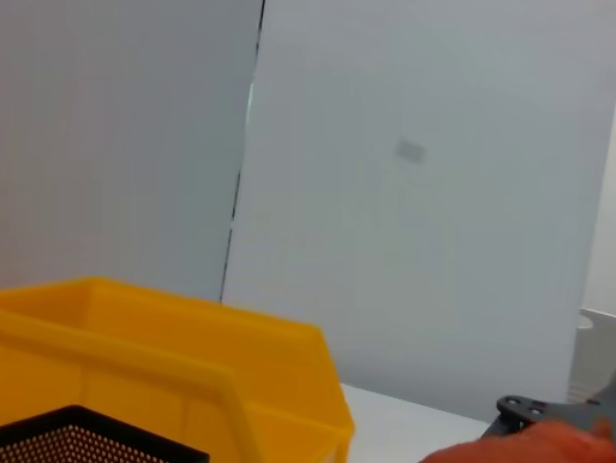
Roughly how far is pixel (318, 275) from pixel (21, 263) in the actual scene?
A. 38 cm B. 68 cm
A. 38 cm

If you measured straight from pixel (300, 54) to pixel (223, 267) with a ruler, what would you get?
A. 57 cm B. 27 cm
B. 27 cm

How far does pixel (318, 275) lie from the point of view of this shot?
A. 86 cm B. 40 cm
A. 86 cm

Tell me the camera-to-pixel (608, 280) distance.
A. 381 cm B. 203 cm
B. 203 cm

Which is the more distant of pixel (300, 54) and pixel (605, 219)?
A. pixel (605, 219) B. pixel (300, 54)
A. pixel (605, 219)

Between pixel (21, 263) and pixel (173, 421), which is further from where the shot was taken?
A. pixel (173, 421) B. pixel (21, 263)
B. pixel (21, 263)

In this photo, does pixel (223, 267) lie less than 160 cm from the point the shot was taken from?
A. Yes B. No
A. Yes

